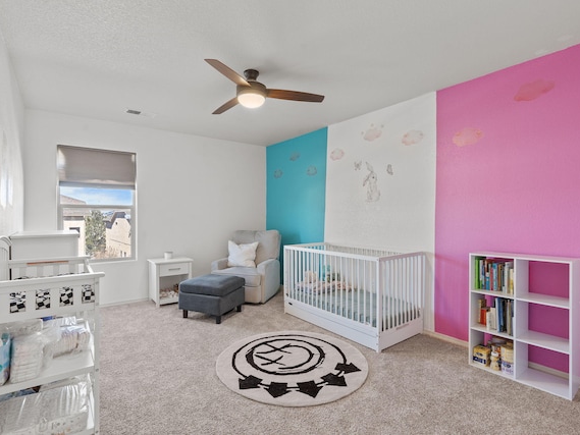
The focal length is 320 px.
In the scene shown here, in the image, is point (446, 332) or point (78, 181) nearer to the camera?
point (446, 332)

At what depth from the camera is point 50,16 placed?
188 centimetres

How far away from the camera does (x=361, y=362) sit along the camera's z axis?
8.37 ft

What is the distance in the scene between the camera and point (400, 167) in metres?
3.39

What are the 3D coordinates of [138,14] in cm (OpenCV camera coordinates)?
(-90, -119, 187)

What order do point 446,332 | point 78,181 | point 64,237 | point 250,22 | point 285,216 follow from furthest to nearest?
point 285,216
point 78,181
point 446,332
point 64,237
point 250,22

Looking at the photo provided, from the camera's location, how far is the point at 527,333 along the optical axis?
7.94 ft

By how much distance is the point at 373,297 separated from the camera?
131 inches

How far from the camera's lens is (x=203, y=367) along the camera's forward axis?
2459 millimetres

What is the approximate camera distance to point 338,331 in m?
3.11

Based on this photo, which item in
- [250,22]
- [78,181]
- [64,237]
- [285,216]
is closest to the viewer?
[250,22]

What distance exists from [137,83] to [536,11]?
9.68 feet

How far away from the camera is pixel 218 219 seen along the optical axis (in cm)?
495

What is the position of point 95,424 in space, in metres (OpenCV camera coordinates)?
(-0.88, 0.94, 1.44)

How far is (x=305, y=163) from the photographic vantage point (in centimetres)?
466

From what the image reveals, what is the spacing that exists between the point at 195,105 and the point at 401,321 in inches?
118

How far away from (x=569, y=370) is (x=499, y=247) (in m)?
0.93

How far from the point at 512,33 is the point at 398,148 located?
1412 millimetres

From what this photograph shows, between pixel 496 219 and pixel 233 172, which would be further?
pixel 233 172

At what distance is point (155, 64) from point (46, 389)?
7.46ft

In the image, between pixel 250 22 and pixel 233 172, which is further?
pixel 233 172

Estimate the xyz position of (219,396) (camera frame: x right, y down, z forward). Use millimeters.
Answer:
(-459, 1166, 2074)

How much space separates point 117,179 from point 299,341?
307 centimetres
